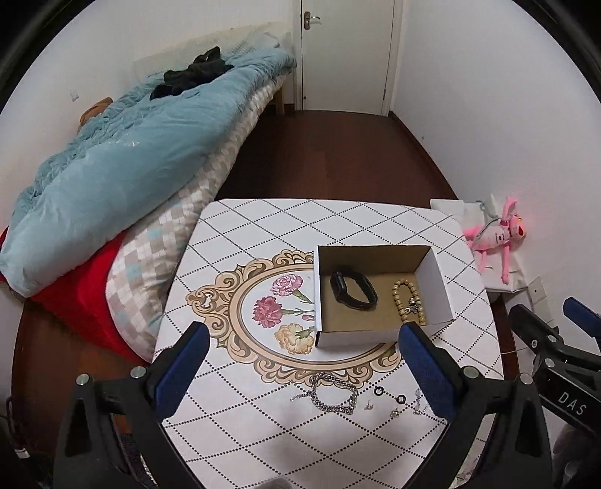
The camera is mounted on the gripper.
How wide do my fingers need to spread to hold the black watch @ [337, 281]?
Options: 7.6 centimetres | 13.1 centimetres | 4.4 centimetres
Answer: 7.6 centimetres
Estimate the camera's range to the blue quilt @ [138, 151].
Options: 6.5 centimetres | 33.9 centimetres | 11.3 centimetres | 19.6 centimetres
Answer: 33.9 centimetres
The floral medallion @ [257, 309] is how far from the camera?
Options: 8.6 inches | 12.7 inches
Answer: 12.7 inches
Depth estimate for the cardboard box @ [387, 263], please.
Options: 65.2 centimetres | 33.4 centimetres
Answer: 33.4 centimetres
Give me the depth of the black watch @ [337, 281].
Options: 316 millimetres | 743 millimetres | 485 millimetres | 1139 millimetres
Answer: 316 millimetres
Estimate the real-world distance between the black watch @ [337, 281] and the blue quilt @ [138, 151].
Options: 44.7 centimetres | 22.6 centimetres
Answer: 44.7 centimetres
